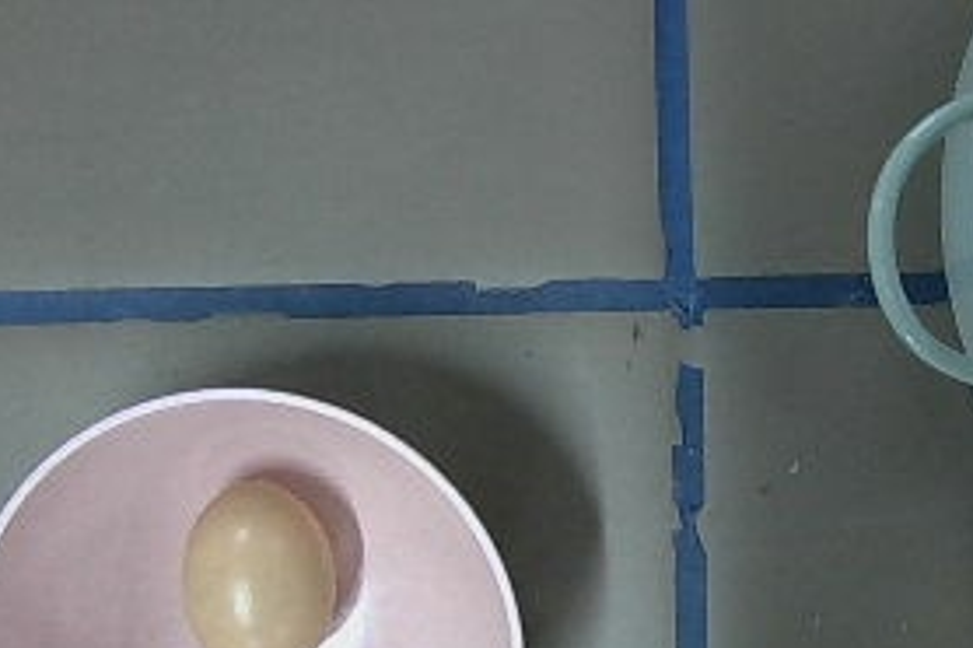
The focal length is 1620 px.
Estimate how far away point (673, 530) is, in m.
0.499
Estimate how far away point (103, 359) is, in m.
0.490
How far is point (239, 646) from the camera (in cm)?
46.0
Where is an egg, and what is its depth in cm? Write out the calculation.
Pixel: (257, 565)
Opposite edges: (183, 581), (337, 581)
Size in pixels = 337 - 183 = 154 px
True size ≈ 4.3 cm
Distance from the camera = focal length * true size / size in pixels = 1620 * 4.3 / 154 = 45.2 cm
